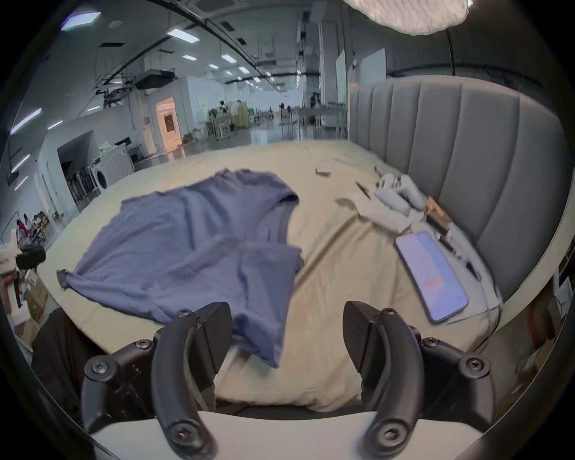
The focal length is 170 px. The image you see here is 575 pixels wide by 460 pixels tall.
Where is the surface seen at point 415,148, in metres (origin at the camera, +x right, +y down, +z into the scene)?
(0.396, -0.254, 0.388)

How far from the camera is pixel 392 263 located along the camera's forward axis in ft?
0.77

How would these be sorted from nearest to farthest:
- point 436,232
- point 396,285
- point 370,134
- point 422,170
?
point 396,285, point 436,232, point 422,170, point 370,134

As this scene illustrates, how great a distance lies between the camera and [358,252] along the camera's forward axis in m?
0.26

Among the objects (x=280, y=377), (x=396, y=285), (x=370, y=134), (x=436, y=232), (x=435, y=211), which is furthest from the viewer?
(x=370, y=134)

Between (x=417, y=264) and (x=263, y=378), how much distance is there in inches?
10.60

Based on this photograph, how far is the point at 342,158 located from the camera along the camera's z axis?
62.5 cm

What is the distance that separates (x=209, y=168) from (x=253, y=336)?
0.70m

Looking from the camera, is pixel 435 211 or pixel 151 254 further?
pixel 435 211

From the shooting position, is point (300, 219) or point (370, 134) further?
point (370, 134)

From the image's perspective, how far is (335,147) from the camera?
2.559ft

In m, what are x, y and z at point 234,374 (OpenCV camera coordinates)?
(-0.057, 0.155, 0.133)

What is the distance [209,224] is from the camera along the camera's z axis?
33.4 cm

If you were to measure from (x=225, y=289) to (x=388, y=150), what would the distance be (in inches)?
27.63

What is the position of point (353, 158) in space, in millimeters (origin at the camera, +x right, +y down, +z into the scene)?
(270, -294, 624)

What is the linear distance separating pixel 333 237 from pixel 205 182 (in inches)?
16.36

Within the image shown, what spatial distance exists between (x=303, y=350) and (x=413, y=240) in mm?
263

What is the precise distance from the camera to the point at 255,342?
0.15m

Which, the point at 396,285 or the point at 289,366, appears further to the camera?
the point at 396,285

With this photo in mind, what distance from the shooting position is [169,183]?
578 mm

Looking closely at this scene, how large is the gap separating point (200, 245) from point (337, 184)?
0.37 m

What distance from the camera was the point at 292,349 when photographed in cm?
15.7

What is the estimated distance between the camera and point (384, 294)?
0.20m
